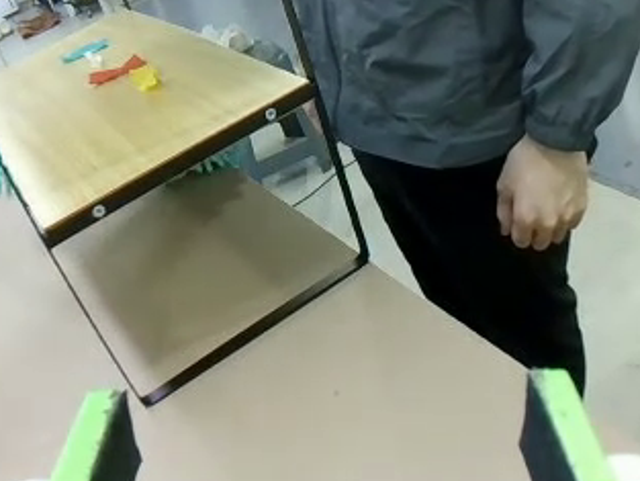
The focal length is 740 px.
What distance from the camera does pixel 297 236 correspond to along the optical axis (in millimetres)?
633

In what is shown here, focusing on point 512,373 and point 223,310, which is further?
point 223,310

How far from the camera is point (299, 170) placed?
249.2cm

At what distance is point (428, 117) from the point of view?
67.9 centimetres

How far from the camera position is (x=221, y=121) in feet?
1.545

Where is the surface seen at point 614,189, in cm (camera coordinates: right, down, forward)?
(78.8, -12.8, 185.9)

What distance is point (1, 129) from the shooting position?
586 mm

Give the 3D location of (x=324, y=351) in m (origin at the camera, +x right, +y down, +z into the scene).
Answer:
(0.003, 0.078, 0.517)

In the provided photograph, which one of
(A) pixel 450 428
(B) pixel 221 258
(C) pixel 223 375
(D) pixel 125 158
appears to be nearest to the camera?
(A) pixel 450 428

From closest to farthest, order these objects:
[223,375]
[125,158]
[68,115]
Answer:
[125,158] < [223,375] < [68,115]

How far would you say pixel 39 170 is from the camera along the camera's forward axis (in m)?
0.495

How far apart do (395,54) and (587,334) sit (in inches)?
42.47

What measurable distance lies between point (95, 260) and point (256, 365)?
9.84 inches

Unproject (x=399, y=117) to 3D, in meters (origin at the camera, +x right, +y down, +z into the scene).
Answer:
(0.077, -0.118, 0.700)

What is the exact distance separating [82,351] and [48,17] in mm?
5551

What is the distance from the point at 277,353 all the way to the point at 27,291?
298 mm

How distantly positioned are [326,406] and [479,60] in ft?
1.106

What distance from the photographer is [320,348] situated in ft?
1.705

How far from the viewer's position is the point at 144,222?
725 millimetres

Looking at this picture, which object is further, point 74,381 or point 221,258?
point 221,258

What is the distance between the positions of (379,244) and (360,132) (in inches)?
52.68

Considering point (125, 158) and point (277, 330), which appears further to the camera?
point (277, 330)

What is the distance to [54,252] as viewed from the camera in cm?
70.8
